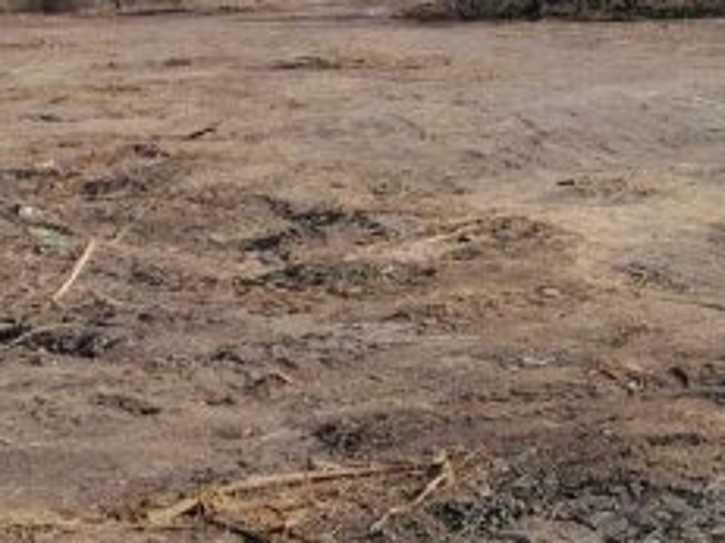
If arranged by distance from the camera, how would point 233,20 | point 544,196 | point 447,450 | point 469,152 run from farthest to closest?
point 233,20 > point 469,152 > point 544,196 > point 447,450

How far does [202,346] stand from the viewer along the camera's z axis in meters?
8.35

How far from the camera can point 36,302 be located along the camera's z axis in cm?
946

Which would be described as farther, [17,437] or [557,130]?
[557,130]

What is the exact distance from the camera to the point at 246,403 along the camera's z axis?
737 centimetres

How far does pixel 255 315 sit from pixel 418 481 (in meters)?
2.93

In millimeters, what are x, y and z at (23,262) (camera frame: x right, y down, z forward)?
(-1927, -58, 10570)

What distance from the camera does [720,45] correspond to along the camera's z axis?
24.5 metres

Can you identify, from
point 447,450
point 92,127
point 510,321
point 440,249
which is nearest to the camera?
point 447,450

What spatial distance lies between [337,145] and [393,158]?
3.28 feet

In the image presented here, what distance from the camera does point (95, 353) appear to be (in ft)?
27.4

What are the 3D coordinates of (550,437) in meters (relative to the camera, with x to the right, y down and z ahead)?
(0.68, 0.60, 6.51)

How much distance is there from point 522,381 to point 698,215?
4.09 metres

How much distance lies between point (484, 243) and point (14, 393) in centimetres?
351

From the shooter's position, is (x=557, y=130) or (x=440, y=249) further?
(x=557, y=130)

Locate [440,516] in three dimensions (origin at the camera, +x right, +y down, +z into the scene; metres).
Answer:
(0.25, 0.78, 5.80)

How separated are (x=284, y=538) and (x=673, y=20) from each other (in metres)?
26.0

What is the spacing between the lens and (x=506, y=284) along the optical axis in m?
9.24

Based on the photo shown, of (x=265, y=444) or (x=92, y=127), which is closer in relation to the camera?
(x=265, y=444)

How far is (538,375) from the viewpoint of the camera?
293 inches

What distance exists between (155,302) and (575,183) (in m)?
4.20

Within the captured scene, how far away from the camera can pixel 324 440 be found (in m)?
6.73

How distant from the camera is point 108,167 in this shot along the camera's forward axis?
14.2 m
